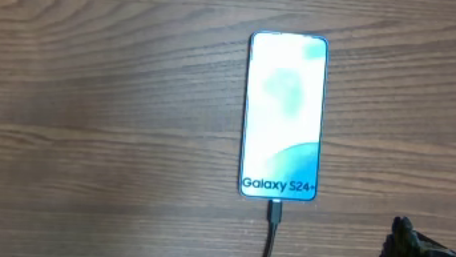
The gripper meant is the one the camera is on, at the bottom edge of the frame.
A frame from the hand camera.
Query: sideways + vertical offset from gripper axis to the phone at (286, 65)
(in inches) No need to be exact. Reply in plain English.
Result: The in-plane displacement from the gripper axis to the phone at (286, 65) amounts to 4in to the right and 3in down.
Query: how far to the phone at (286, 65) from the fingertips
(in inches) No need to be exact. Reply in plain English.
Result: The distance separating the phone at (286, 65) from the fingertips is 13in.
